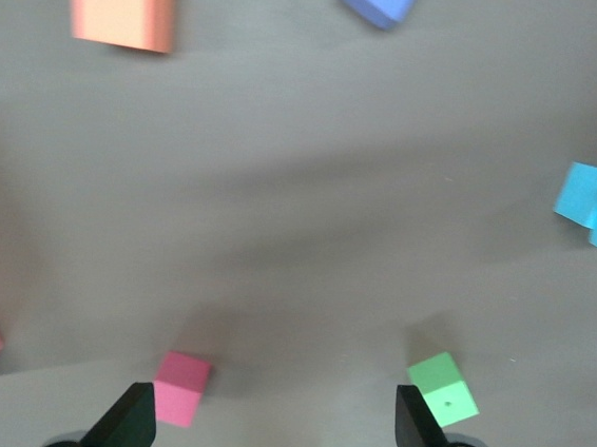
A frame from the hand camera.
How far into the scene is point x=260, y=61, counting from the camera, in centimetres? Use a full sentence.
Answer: Point x=260, y=61 sits 42.8 centimetres from the camera.
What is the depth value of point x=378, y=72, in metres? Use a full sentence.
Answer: Point x=378, y=72 is at a depth of 0.431 metres.
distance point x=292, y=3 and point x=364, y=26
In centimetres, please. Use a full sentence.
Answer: The actual distance between point x=292, y=3 and point x=364, y=26 is close to 7.5 centimetres.
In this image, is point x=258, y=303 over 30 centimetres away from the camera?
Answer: Yes.
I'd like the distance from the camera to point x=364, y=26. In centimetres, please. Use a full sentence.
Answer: Point x=364, y=26 is at a depth of 41.8 centimetres.
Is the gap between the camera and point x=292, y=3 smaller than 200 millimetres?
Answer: No.
